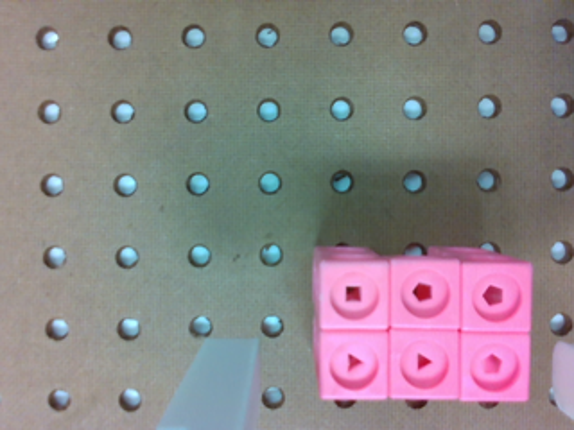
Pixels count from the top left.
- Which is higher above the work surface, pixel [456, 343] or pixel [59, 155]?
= pixel [456, 343]
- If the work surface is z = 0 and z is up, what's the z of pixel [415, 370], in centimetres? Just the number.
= 3.9
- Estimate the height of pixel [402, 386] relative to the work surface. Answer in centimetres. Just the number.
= 4.0
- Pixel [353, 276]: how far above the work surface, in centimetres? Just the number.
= 3.8
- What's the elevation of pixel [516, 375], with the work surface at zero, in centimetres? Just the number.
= 3.9
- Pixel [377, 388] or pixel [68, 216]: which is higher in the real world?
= pixel [377, 388]
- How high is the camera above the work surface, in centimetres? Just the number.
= 19.2
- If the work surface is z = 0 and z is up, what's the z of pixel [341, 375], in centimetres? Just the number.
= 3.8
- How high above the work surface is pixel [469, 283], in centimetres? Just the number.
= 3.9
